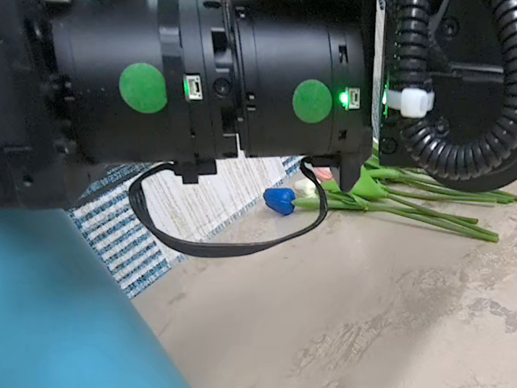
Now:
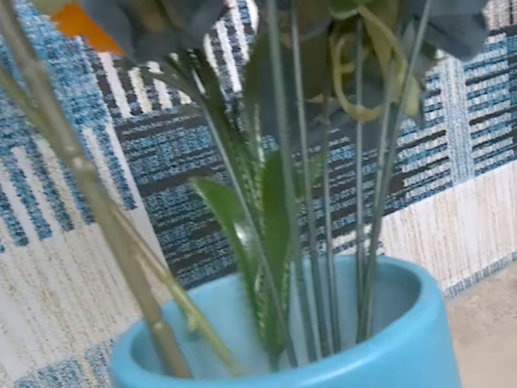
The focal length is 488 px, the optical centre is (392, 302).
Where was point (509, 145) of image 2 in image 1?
hidden
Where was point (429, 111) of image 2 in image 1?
hidden
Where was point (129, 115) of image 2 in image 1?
out of view
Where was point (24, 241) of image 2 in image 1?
out of view
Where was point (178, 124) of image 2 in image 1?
out of view
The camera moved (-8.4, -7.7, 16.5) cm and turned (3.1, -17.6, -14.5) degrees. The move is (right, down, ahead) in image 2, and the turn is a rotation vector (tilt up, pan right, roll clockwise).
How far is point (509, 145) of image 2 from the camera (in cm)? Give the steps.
Same point in image 1: hidden, so can't triangulate
Depth by eye ≈ 60.7 cm
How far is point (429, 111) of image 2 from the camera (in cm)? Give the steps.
Same point in image 1: hidden, so can't triangulate
Depth by eye ≈ 52.4 cm
